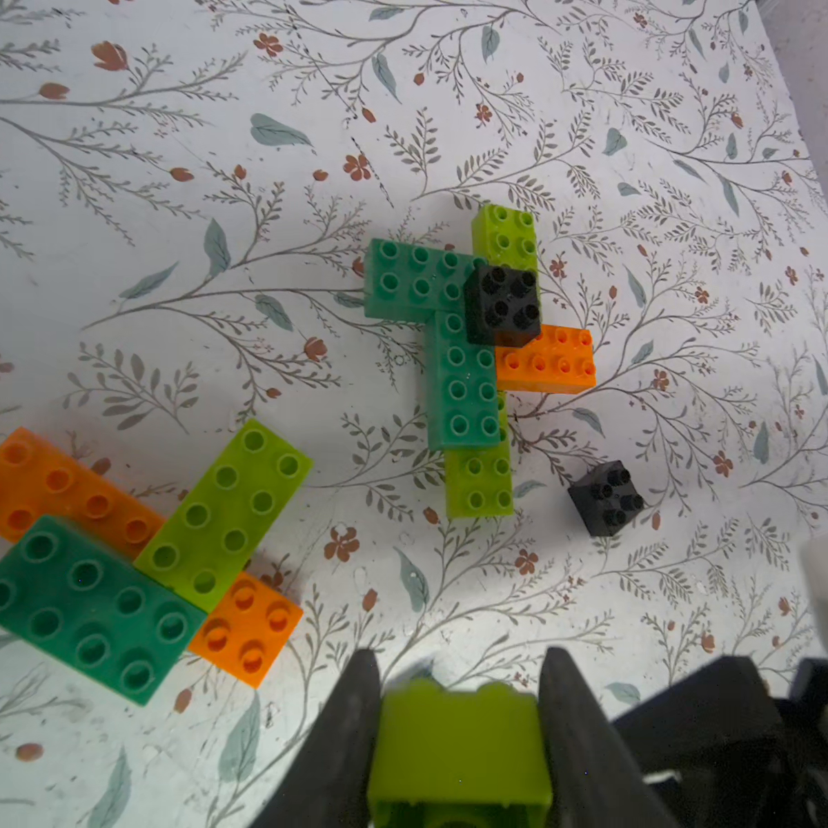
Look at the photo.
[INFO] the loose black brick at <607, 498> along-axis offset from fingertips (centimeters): 16.2
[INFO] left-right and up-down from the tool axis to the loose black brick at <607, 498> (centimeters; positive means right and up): 8.4, -8.1
